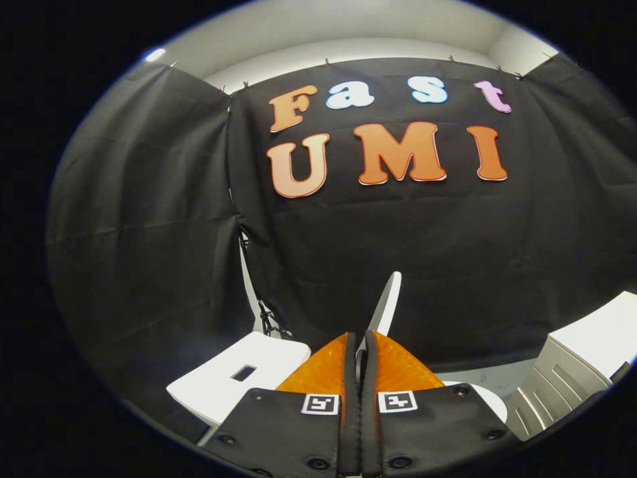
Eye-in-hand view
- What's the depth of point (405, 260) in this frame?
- Approx. 0.929 m.
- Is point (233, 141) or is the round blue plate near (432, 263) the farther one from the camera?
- Not visible.
